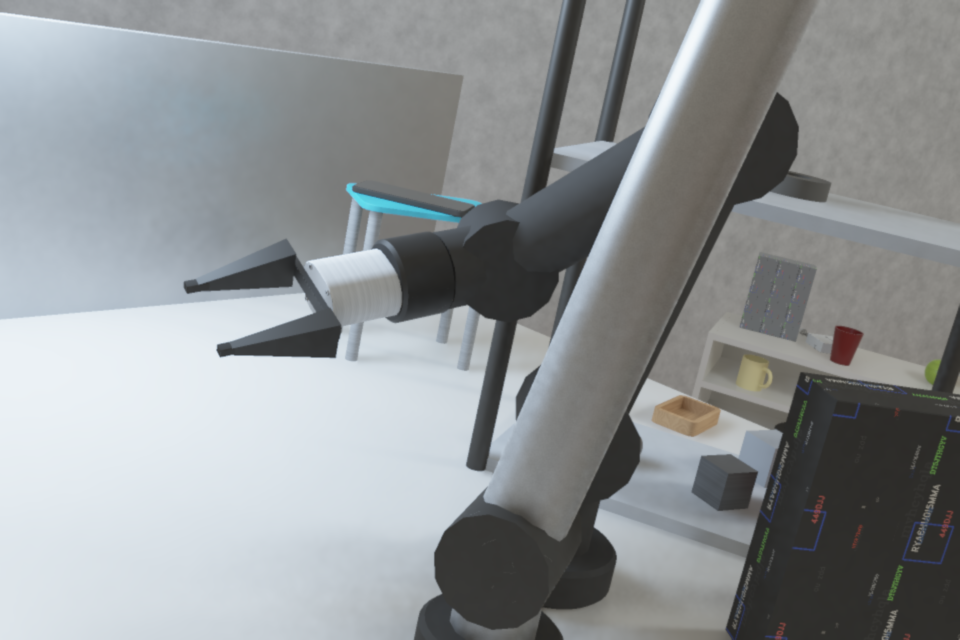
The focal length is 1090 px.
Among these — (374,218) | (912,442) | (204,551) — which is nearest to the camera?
(912,442)

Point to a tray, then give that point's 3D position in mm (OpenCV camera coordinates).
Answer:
[686, 415], at (267, 124, 1409)

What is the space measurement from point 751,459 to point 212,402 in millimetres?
591

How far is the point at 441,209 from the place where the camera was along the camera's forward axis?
1336 mm

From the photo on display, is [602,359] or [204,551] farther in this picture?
[204,551]

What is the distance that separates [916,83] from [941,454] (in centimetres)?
368.6

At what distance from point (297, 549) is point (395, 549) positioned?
0.085m

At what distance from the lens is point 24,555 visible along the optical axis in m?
0.806

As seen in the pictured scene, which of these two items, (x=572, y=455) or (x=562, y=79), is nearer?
(x=572, y=455)

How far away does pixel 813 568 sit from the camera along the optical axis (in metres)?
0.825

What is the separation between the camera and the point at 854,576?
0.833 meters

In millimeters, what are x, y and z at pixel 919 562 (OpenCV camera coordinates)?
(339, 187, 839)

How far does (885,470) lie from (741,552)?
26.5 cm

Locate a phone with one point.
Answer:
(413,198)

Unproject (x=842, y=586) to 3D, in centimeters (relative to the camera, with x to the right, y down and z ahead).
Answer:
(27.8, 20.4, 83.4)

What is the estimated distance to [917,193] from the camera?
4.295 meters

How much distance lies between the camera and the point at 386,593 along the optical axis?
85.4 centimetres

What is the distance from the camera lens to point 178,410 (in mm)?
1114

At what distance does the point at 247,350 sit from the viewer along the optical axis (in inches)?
32.96
